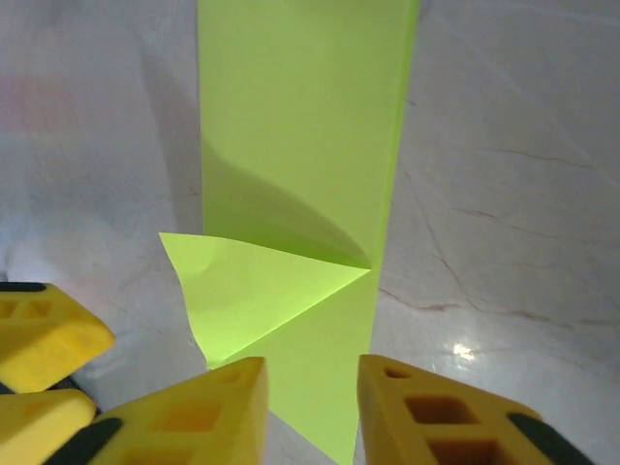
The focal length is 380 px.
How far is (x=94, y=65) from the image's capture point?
0.231 meters

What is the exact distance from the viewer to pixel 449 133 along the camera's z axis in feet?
0.334

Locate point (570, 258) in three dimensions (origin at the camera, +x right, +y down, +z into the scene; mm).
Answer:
(63, 6, 90)

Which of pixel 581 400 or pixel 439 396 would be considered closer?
pixel 439 396

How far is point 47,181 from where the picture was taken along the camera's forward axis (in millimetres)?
341

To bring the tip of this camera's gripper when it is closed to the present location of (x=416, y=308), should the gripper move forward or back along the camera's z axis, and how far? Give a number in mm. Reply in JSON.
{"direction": "forward", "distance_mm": 27}

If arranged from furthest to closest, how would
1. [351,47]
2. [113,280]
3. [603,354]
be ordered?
[113,280]
[351,47]
[603,354]

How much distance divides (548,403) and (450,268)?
1.68 inches

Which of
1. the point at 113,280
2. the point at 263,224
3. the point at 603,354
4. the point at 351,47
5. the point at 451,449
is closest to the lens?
the point at 451,449

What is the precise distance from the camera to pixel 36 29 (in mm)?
280

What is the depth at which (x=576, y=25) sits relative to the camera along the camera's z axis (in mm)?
80

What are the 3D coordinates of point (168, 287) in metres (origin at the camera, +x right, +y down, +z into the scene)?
(-0.083, 0.032, 0.230)

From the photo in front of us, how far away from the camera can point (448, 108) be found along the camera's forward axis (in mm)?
101

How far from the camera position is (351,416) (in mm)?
150

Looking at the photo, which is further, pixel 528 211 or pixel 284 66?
pixel 284 66

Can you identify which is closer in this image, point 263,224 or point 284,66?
point 284,66

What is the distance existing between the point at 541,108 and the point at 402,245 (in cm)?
5.1

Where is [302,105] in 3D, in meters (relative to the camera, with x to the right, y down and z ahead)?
(-0.001, -0.045, 0.132)

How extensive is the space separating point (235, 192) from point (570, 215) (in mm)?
122

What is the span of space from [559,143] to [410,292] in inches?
2.26

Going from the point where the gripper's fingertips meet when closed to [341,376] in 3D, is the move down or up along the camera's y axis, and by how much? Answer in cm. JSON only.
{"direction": "down", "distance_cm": 2.1}

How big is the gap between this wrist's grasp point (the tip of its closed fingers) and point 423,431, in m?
0.038

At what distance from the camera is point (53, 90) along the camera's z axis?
28.4cm

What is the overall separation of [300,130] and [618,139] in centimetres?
8.9

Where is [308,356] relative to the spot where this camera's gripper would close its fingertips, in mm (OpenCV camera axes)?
(0, 16, 66)

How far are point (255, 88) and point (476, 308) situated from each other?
109 millimetres

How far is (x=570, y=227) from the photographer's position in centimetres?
8.8
